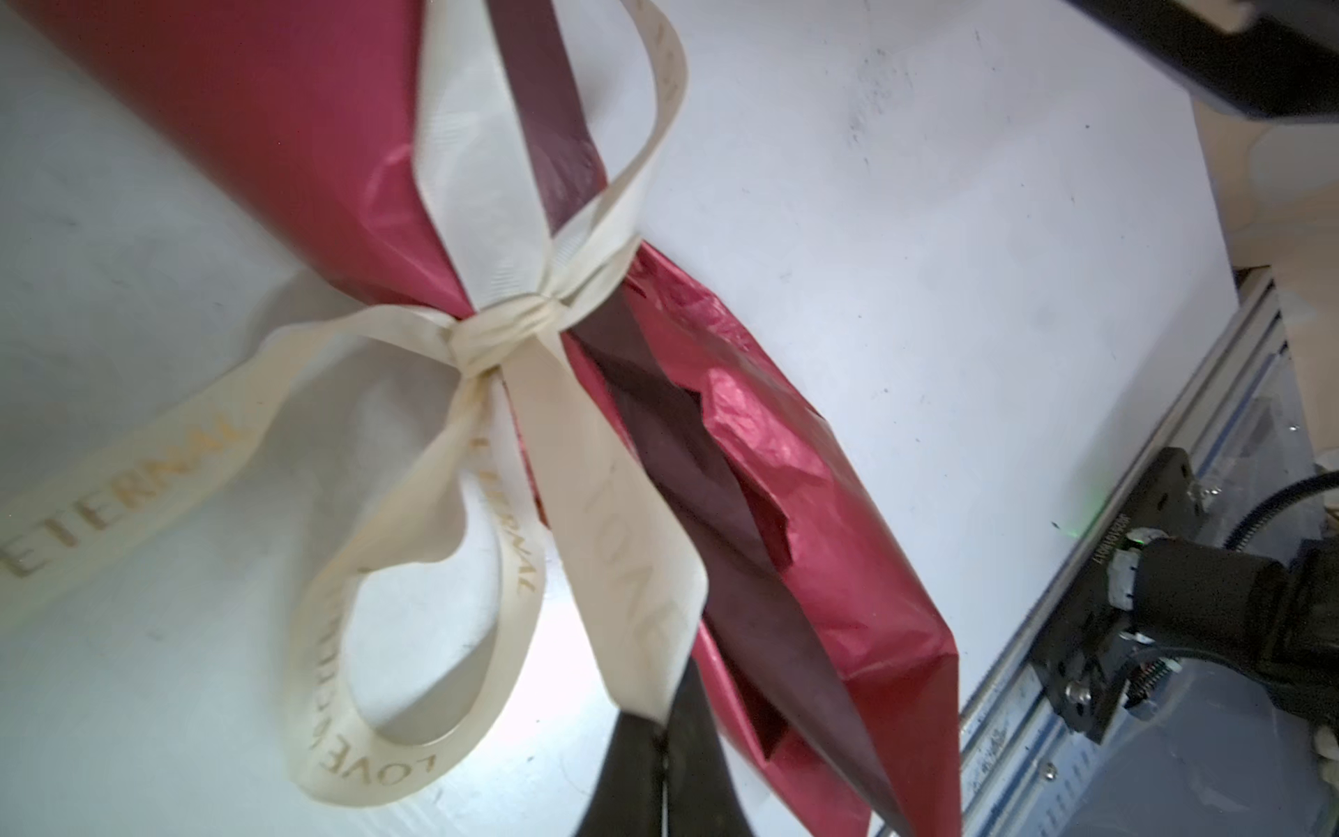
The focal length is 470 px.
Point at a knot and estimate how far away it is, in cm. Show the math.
Position in the image: (481, 338)
Opposite edges: (454, 358), (552, 298)
Apparent size = √((552 - 454)² + (358 - 298)²) = 115 px
Real size ≈ 2.8 cm
Distance from the camera = focal length × real size / apparent size = 470 × 2.8 / 115 = 11.4 cm
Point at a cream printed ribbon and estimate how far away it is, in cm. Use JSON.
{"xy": [537, 280], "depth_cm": 11.2}
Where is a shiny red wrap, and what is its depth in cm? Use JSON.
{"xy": [276, 88], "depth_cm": 9.1}
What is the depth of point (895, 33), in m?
0.231
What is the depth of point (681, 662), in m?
0.076
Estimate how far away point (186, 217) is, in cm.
13.2
